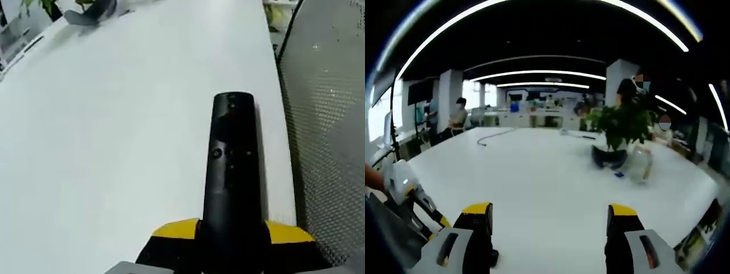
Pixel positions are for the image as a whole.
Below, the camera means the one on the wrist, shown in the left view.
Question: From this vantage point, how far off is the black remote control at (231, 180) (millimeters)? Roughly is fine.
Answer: 115 mm.

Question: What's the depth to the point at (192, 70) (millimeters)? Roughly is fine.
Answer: 238 mm.

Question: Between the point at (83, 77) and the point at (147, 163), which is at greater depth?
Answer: The point at (83, 77).

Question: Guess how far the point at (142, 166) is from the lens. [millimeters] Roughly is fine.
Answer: 172 mm.

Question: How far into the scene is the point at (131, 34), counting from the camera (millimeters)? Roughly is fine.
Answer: 358 mm.

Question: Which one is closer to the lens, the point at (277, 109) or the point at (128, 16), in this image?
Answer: The point at (277, 109).

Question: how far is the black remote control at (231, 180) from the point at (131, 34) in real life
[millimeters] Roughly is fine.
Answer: 359 mm.

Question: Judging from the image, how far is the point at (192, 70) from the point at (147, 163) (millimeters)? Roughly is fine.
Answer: 129 mm.

